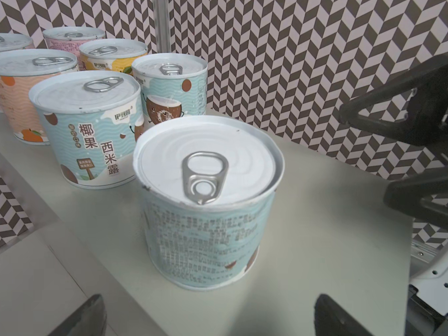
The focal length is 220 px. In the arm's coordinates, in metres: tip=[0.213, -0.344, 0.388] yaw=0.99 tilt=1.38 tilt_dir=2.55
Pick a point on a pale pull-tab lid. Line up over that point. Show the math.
Pale pull-tab lid: pixel (202, 186)
Spot straight below the gripper: (204, 332)
Error right in the image ≈ -0.002 m
Error up in the image ≈ 0.030 m
Image right, in the arm's axes = (cos(yaw), sin(yaw)) = (cos(0.99), sin(0.99)) = (0.549, 0.836)
Image up, in the arm's axes = (-sin(yaw), cos(yaw)) = (-0.836, 0.549)
Move = error right × image right + error up × image up = -0.002 × (0.549, 0.836) + 0.030 × (-0.836, 0.549) = (-0.026, 0.015) m
Goal = tip + move = (0.213, -0.344) + (-0.026, 0.015) = (0.187, -0.329) m
Length of the move = √((-0.026)² + 0.015²) = 0.030 m
Lined up before the move (within 0.02 m)? 0.030 ≥ 0.02, so no
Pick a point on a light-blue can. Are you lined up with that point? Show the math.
Light-blue can: pixel (172, 75)
Spot straight below the gripper: (204, 332)
Error right in the image ≈ -0.028 m
Error up in the image ≈ 0.163 m
Image right, in the arm's axes = (cos(yaw), sin(yaw)) = (cos(0.99), sin(0.99)) = (0.549, 0.836)
Image up, in the arm's axes = (-sin(yaw), cos(yaw)) = (-0.836, 0.549)
Move = error right × image right + error up × image up = -0.028 × (0.549, 0.836) + 0.163 × (-0.836, 0.549) = (-0.152, 0.066) m
Goal = tip + move = (0.213, -0.344) + (-0.152, 0.066) = (0.061, -0.278) m
Length of the move = √((-0.152)² + 0.066²) = 0.166 m
Lined up (within 0.02 m)? 0.166 ≥ 0.02, so no
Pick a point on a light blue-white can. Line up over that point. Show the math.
Light blue-white can: pixel (207, 163)
Spot straight below the gripper: (204, 332)
Error right in the image ≈ 0.000 m
Error up in the image ≈ 0.047 m
Image right, in the arm's axes = (cos(yaw), sin(yaw)) = (cos(0.99), sin(0.99)) = (0.549, 0.836)
Image up, in the arm's axes = (-sin(yaw), cos(yaw)) = (-0.836, 0.549)
Move = error right × image right + error up × image up = 0.000 × (0.549, 0.836) + 0.047 × (-0.836, 0.549) = (-0.039, 0.026) m
Goal = tip + move = (0.213, -0.344) + (-0.039, 0.026) = (0.174, -0.318) m
Length of the move = √((-0.039)² + 0.026²) = 0.047 m
Lined up before the move (within 0.02 m)? 0.047 ≥ 0.02, so no
